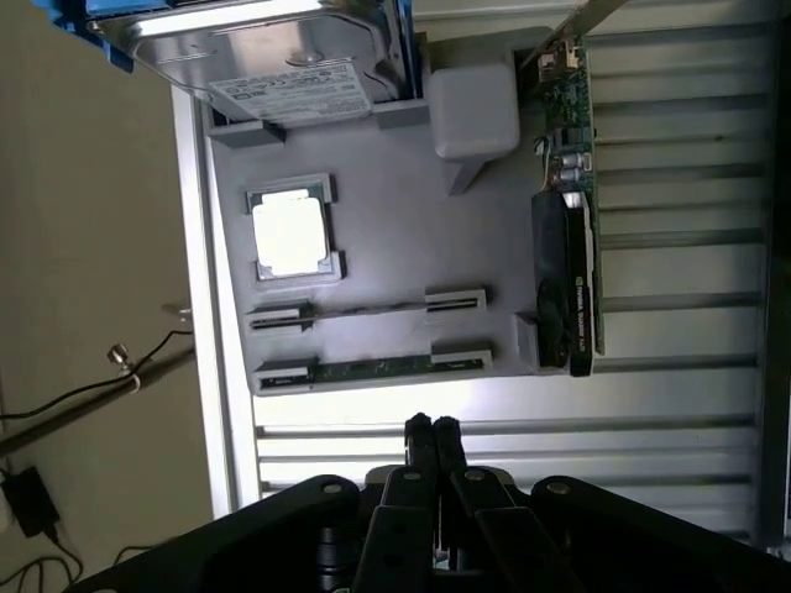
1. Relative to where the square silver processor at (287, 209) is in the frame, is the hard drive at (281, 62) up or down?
up
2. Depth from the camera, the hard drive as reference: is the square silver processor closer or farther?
farther
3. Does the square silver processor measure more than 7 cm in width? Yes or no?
no
